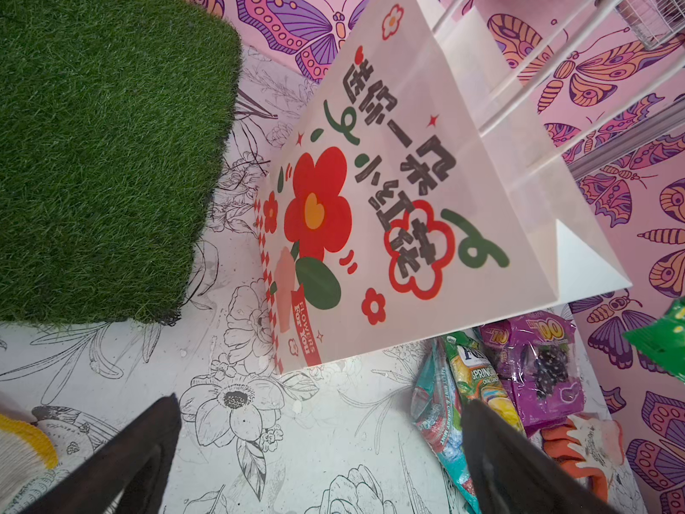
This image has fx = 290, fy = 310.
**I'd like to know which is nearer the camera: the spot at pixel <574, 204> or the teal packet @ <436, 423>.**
the spot at pixel <574, 204>

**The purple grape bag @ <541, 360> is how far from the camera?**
approximately 45.1 cm

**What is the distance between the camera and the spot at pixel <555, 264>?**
approximately 12.5 cm

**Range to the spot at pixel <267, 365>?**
approximately 30.5 cm

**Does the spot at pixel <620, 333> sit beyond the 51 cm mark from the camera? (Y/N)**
Y

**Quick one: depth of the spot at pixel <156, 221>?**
approximately 28.7 cm

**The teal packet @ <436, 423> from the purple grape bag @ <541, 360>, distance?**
approximately 21.3 cm

